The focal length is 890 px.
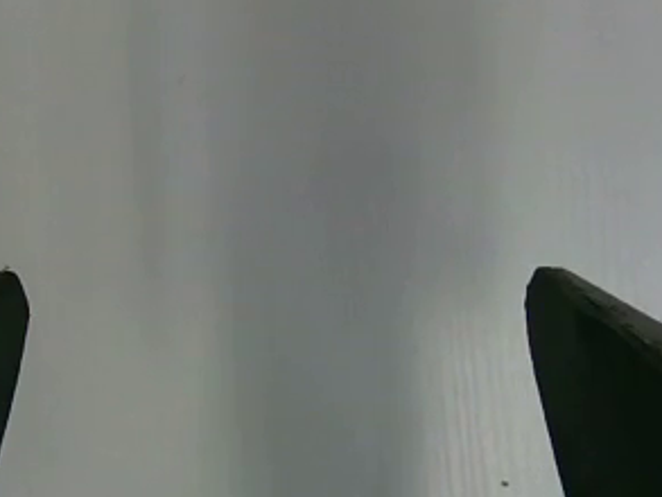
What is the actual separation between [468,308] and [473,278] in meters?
0.013

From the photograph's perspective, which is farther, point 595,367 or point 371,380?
point 371,380

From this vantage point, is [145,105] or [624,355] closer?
[624,355]

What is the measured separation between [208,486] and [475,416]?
0.123 meters

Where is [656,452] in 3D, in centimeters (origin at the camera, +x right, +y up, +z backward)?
(3.6, -2.3, -10.4)

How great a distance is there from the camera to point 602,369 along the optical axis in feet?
0.393

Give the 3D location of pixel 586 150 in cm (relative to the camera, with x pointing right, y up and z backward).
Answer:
(10.8, 4.2, -38.3)

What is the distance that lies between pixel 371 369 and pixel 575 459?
10.40 inches

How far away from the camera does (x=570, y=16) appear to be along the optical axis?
0.380 metres

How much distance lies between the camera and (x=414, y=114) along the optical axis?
38.8 cm

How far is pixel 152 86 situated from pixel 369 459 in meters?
0.193

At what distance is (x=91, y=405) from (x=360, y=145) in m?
0.171

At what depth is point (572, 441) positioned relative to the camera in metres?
0.133

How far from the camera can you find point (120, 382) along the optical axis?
40.5cm

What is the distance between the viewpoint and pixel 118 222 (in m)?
0.401

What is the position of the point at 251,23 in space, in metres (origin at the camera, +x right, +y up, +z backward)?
(-0.036, 0.102, -0.392)

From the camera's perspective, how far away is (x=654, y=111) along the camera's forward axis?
0.380m

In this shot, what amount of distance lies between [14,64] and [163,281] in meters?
0.125

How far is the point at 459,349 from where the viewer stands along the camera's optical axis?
1.283 ft

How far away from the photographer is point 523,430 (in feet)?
1.282
